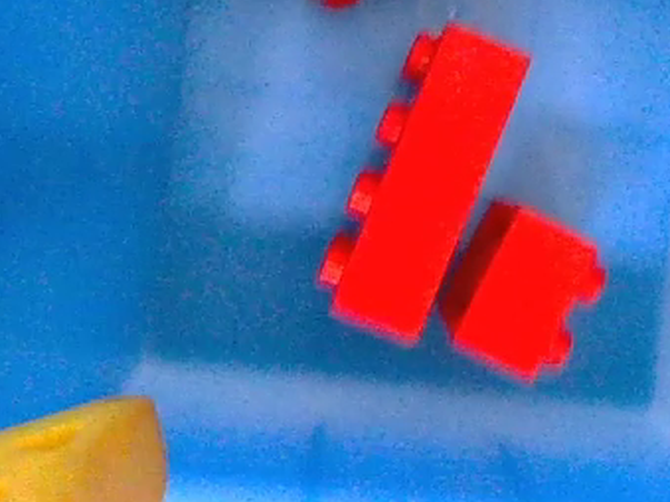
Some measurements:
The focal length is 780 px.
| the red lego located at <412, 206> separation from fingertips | 7.1 cm |
